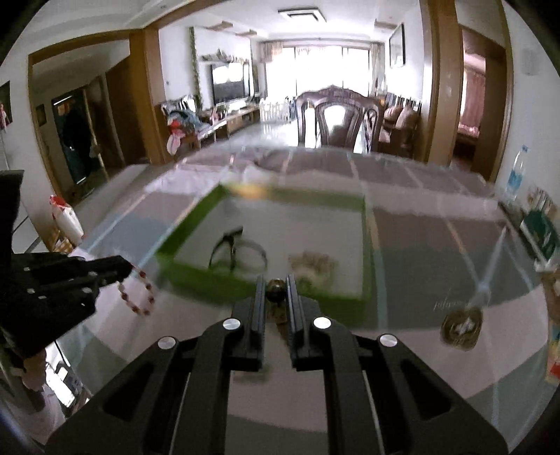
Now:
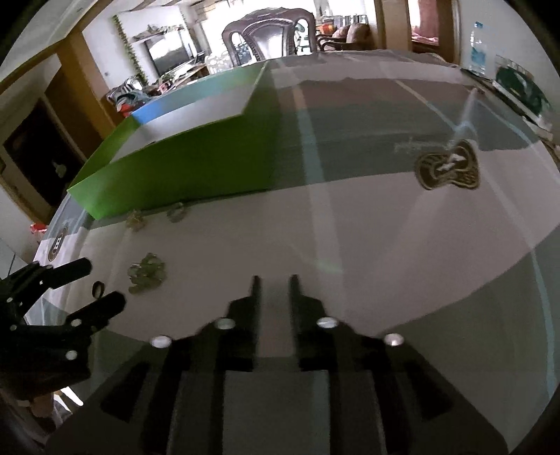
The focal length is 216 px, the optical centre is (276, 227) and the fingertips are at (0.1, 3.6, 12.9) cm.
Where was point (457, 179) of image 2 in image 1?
[464, 341]
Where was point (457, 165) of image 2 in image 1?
[467, 332]
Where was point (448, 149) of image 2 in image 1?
[467, 310]
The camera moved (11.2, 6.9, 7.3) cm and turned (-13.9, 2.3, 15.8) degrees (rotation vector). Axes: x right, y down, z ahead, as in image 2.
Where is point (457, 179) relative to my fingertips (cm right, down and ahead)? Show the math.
Same point in image 1: (464, 341)
Lens distortion: too large to triangulate
Estimated depth: about 12.4 cm
Right of the camera: about 14.5 cm
Down from the camera: about -3.9 cm
Offset = (right, down, depth) - fingertips = (14.5, -3.9, 12.4) - (0.1, 3.6, 12.9) = (14.4, -7.5, -0.5) cm
Between the fingers? no
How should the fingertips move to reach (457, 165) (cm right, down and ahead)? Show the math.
Same point in image 1: (467, 332)
Lens distortion: too large to triangulate
Estimated depth: about 12.8 cm
Right of the camera: about 15.2 cm
Down from the camera: about -5.2 cm
Offset = (right, down, depth) - fingertips = (15.2, -5.2, 12.8) - (0.1, 3.6, 12.9) = (15.1, -8.8, -0.1) cm
Between the fingers? no
